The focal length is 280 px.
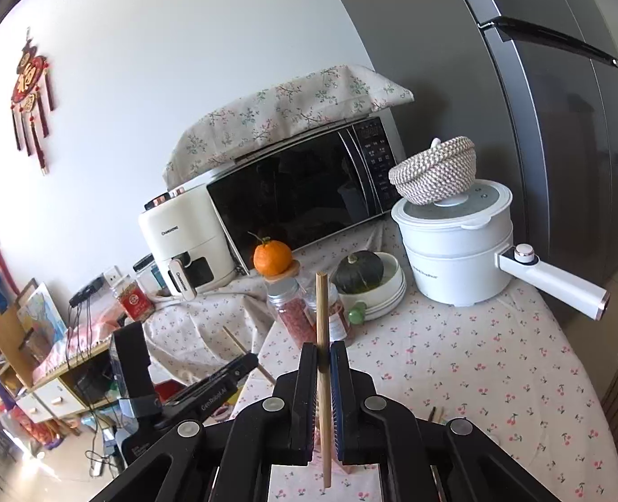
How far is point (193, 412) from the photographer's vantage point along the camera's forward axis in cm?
16.8

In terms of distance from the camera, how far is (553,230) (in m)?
0.403

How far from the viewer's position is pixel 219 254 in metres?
0.744

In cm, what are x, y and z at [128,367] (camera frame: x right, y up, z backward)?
(-14.1, -8.4, -16.5)

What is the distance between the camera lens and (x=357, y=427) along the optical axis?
0.064 metres

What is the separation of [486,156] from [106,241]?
129.6 cm

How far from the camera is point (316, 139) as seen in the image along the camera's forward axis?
1.969 feet

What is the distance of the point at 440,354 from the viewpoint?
384 millimetres

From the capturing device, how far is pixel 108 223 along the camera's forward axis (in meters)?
0.886

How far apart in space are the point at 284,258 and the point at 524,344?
47.7 centimetres

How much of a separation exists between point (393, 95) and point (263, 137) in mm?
303

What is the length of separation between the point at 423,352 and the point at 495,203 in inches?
10.87

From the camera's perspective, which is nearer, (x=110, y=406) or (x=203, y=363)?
(x=203, y=363)

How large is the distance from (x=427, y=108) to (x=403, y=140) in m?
0.221

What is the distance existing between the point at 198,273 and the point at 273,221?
0.263m

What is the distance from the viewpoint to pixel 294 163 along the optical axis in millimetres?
614

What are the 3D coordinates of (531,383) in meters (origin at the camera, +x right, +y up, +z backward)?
(0.305, -0.174, -0.253)

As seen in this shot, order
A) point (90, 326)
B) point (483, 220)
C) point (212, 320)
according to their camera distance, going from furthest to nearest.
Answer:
point (90, 326)
point (212, 320)
point (483, 220)

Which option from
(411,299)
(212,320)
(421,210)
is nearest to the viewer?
(421,210)

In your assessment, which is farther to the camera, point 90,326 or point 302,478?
point 90,326

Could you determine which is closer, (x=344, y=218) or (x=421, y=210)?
(x=421, y=210)

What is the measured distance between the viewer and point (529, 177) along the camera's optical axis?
1.355 feet

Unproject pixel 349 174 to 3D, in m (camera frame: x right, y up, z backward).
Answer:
(0.095, 0.183, -0.640)
